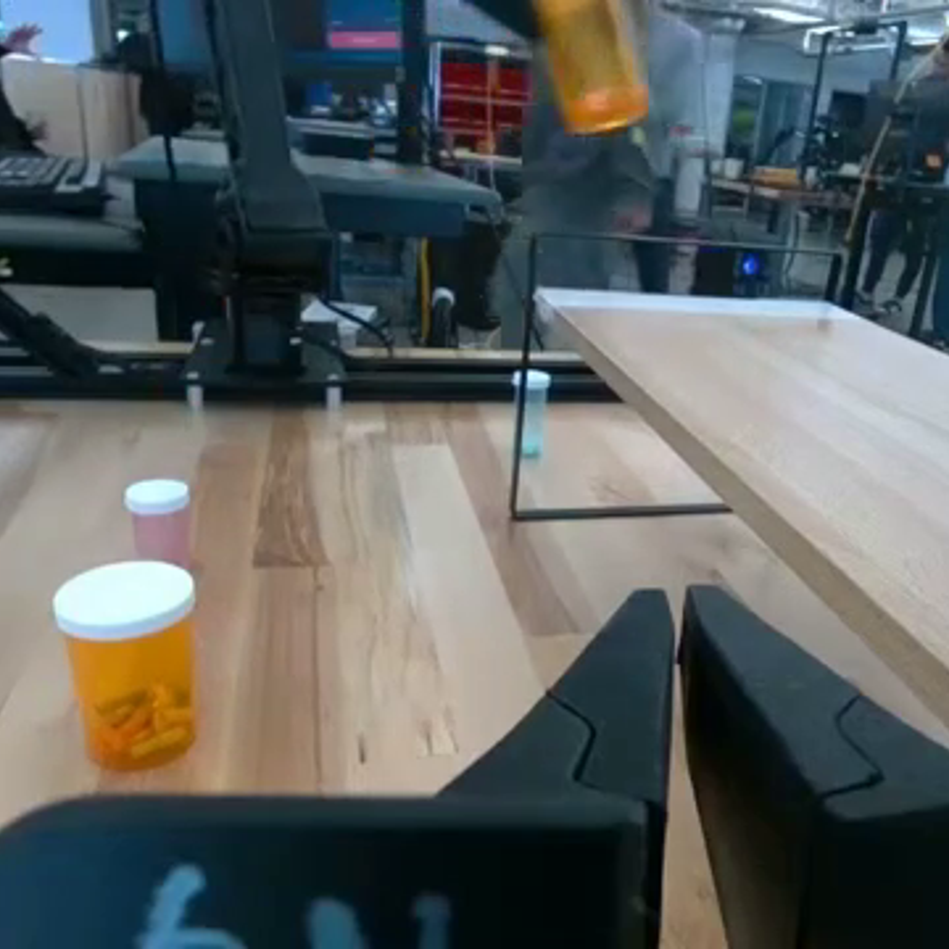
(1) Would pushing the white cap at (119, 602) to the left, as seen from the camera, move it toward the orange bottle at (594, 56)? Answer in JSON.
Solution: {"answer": "no"}
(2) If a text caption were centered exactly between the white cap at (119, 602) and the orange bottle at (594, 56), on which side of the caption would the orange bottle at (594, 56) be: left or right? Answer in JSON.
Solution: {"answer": "right"}
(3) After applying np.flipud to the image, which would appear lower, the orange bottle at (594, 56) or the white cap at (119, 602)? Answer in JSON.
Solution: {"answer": "the orange bottle"}
